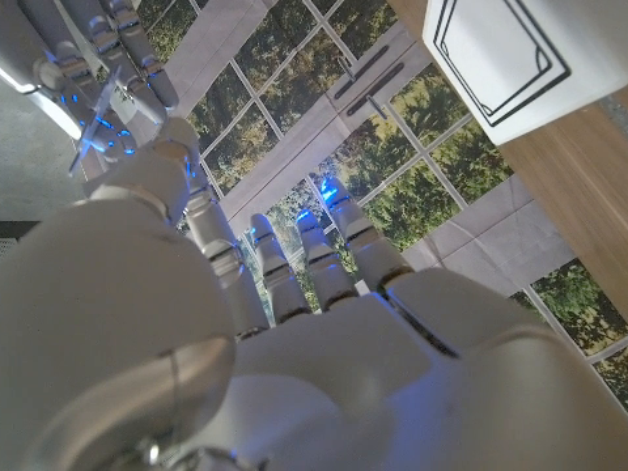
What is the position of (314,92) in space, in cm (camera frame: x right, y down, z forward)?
(-0.2, -27.3, 61.8)

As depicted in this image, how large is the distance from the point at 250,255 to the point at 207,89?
396 mm

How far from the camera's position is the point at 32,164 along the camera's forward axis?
1015 millimetres

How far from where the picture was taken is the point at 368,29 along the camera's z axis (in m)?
0.583

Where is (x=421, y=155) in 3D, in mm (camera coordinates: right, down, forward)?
(192, -133, 554)

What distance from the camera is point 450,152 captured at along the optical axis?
54.0cm

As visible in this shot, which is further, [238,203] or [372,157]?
[238,203]

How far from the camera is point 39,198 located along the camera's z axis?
1177mm

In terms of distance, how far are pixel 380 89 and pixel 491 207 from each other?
0.909ft

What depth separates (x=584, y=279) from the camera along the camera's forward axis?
1.600ft

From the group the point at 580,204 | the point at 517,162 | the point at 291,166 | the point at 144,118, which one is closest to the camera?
the point at 580,204

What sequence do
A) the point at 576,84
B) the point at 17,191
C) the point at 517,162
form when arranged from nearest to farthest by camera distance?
the point at 576,84, the point at 517,162, the point at 17,191

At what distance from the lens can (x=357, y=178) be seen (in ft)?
1.937

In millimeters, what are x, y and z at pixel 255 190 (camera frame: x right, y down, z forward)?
(-136, -95, 664)

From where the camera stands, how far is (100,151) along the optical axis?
0.507 ft

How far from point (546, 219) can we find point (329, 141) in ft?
1.260

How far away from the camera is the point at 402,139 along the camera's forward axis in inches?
22.21

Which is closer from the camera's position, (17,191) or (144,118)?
(144,118)

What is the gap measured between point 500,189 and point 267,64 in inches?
20.34

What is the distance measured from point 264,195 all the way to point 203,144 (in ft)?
0.711

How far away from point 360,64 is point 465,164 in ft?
0.860

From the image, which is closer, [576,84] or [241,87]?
[576,84]

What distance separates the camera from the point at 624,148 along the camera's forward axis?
10.80 inches
